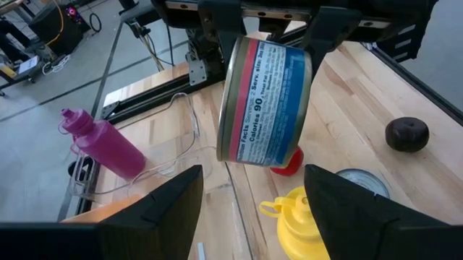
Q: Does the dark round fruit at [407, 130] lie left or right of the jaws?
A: right
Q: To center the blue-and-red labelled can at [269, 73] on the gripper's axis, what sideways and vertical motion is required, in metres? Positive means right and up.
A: (0.01, 0.04)
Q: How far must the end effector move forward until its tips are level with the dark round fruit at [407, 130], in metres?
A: 0.24
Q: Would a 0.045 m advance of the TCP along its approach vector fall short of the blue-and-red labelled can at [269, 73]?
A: no
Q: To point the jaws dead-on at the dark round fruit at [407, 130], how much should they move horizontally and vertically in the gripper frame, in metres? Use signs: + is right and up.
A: (0.25, -0.06)
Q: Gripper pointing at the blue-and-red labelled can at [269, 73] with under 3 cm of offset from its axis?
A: no
